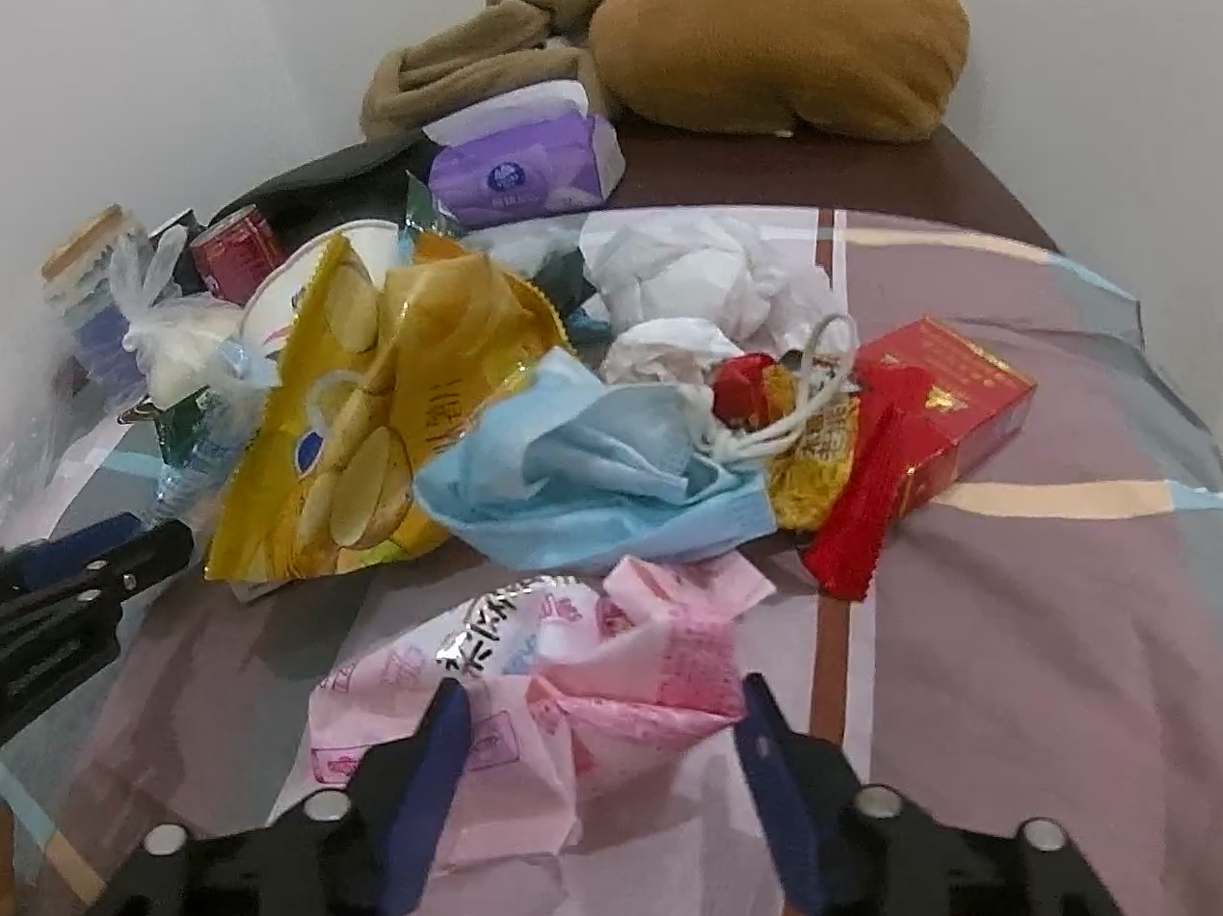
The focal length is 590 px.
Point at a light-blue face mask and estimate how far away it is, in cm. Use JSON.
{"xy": [575, 472], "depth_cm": 13.7}
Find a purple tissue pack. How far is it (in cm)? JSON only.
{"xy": [565, 163], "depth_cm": 35.3}
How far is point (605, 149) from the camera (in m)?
0.37
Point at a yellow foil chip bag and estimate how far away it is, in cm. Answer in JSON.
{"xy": [383, 376], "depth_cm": 14.4}
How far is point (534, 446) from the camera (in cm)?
12.8
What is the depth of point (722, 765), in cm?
13.6
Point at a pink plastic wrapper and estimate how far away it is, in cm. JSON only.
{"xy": [592, 689], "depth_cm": 10.7}
